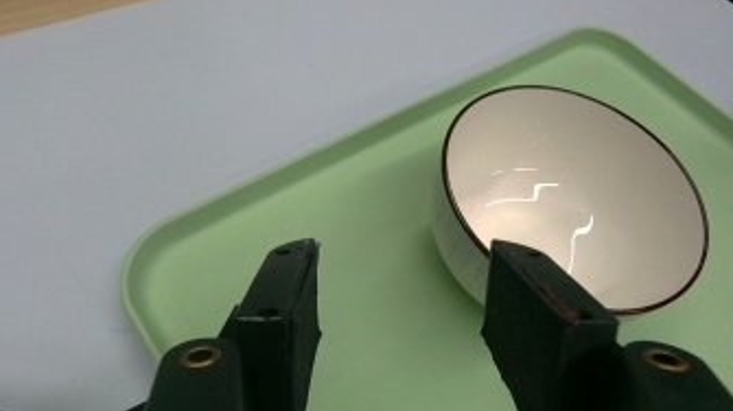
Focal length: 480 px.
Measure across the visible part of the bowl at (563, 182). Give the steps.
True size ≈ 11.3 cm
Edges: (438, 186), (704, 211)
Apparent size = √((704 - 438)² + (211 - 186)²) = 267 px
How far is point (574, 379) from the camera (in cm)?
7.4
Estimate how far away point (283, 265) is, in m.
0.093
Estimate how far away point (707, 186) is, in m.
0.302
